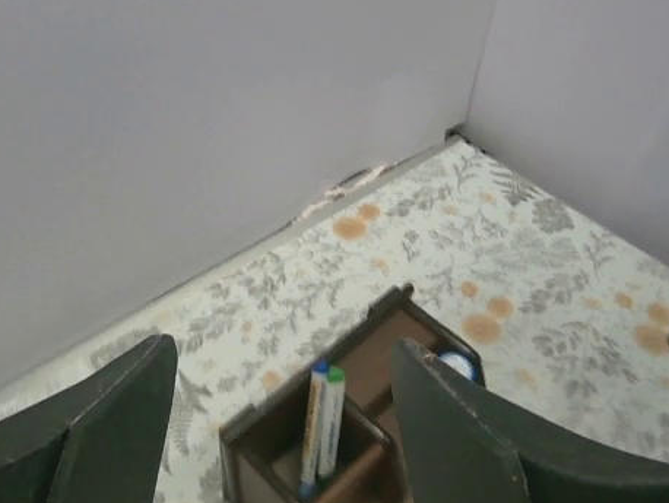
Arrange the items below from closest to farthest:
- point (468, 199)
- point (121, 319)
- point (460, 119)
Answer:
1. point (121, 319)
2. point (468, 199)
3. point (460, 119)

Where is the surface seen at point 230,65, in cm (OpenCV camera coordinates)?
(-9.9, -17.6, 54.4)

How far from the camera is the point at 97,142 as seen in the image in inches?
19.21

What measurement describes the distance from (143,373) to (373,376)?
0.33 meters

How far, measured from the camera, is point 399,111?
78.3 centimetres

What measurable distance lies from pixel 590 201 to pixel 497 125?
169 mm

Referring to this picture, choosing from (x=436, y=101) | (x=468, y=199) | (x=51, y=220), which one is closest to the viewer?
(x=51, y=220)

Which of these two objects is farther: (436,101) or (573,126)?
(436,101)

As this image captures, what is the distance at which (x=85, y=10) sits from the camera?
0.41 metres

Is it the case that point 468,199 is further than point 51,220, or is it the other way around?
point 468,199

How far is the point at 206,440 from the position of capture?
20.30 inches

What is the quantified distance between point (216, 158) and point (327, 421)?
0.32 metres

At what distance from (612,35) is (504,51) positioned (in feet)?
0.47

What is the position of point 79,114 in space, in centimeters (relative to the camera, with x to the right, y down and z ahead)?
(-20.9, -11.2, 45.9)

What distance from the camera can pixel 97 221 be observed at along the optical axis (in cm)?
53.8

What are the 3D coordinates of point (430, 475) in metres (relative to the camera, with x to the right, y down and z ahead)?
(0.018, 0.043, 0.108)

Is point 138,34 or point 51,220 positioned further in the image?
point 51,220

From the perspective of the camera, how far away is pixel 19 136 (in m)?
0.43

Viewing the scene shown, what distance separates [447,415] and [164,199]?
0.53 meters

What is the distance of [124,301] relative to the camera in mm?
623

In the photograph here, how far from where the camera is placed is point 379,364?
17.13 inches

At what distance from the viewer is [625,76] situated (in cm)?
69.4

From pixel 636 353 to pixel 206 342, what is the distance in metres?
0.45
